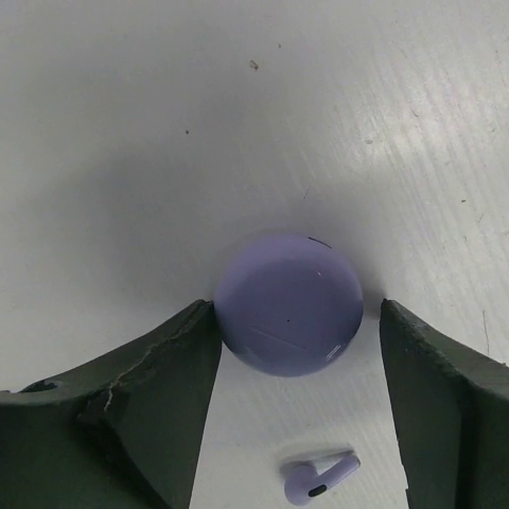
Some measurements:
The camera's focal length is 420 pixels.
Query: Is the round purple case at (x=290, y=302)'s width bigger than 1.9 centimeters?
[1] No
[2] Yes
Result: 2
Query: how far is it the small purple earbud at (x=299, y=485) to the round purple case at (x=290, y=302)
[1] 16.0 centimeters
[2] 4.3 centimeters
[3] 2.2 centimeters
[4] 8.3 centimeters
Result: 4
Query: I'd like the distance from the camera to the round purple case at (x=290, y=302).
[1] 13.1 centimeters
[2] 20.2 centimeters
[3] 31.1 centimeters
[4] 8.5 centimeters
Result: 1
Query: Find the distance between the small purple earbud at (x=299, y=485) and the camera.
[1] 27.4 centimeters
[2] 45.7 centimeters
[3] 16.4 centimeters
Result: 3
